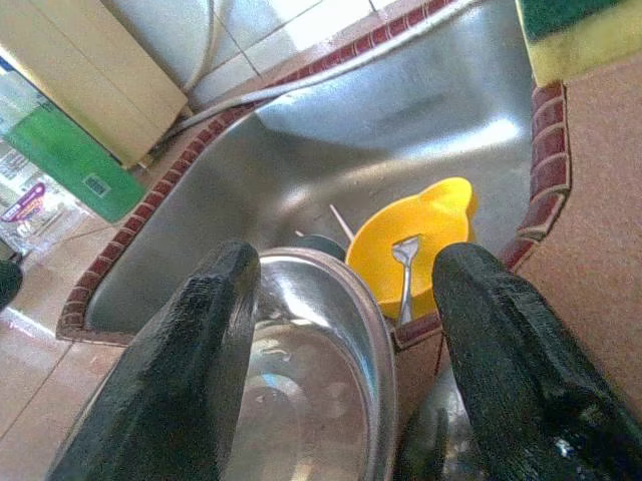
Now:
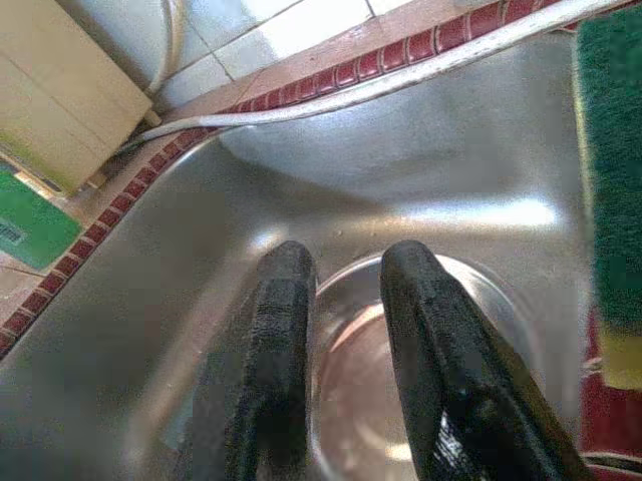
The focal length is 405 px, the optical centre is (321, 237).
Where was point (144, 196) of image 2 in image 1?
[197, 160]
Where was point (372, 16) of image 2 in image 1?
[373, 10]
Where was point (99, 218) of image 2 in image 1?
[163, 178]
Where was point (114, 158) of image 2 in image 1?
[160, 143]
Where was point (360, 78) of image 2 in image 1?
[374, 45]
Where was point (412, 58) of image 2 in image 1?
[411, 24]
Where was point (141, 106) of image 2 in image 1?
[180, 101]
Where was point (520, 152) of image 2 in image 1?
[487, 85]
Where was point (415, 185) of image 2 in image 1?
[414, 130]
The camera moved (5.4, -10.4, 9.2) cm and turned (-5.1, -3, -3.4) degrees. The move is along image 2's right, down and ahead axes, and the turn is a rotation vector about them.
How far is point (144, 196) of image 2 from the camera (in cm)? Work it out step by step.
Same point in image 1: (197, 160)
Lens distortion: small
With the camera's turn undone = (197, 160) rotated by (5.1, 3, 3.4) degrees = (223, 117)
Parallax in x = 223 − 144 = 79 px
Pixels from centre = 223 − 321 = -98 px
Depth = (focal length × move right − pixels from centre × move ahead) / parallax = (405 × 5.4 − (-98) × 9.2) / 79 = (2187 − (-901.6)) / 79 = 3088.6 / 79 = 39.1 cm
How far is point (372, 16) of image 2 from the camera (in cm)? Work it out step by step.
Same point in image 1: (373, 10)
Lens distortion: small
With the camera's turn undone = (373, 10) rotated by (5.1, 3, 3.4) degrees = (414, -38)
Parallax in y = -38 − 16 = -54 px
Pixels from centre = -38 − 237 = -275 px
Depth = (focal length × move down − pixels from centre × move ahead) / parallax = (405 × (-10.4) − (-275) × 9.2) / (-54) = (-4212 − (-2530)) / (-54) = -1682 / (-54) = 31.1 cm
